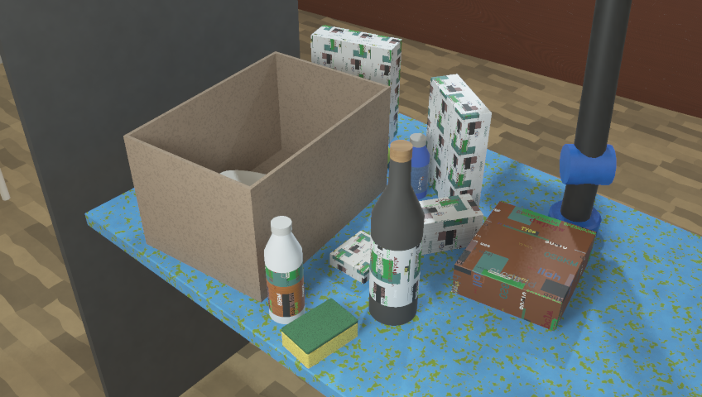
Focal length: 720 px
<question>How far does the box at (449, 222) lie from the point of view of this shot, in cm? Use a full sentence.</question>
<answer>In camera coordinates, the box at (449, 222) has a depth of 120 cm.</answer>
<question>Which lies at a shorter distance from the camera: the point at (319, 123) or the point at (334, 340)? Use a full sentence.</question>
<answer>The point at (319, 123) and the point at (334, 340) differ in depth, and the closer of them is the point at (334, 340).</answer>
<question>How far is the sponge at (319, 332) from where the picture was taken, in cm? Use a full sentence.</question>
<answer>Seen from the camera, the sponge at (319, 332) lies at a depth of 103 cm.</answer>
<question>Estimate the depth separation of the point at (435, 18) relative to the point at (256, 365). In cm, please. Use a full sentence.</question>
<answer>Relative to the camera, the point at (435, 18) is deeper than the point at (256, 365) by 169 cm.</answer>
